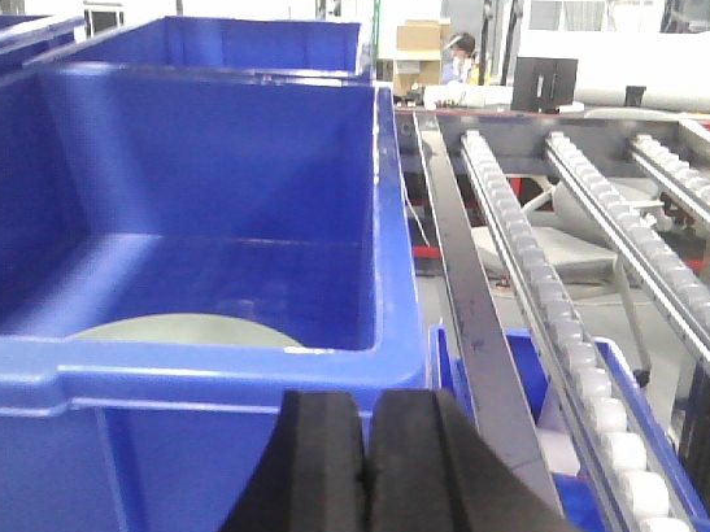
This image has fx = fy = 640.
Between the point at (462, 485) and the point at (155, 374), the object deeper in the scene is the point at (155, 374).
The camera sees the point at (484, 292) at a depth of 571 mm.
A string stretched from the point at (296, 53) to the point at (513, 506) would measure 1015 mm.
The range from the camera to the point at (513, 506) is 82 mm.
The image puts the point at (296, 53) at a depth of 1021 mm.
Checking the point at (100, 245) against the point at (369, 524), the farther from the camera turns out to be the point at (100, 245).
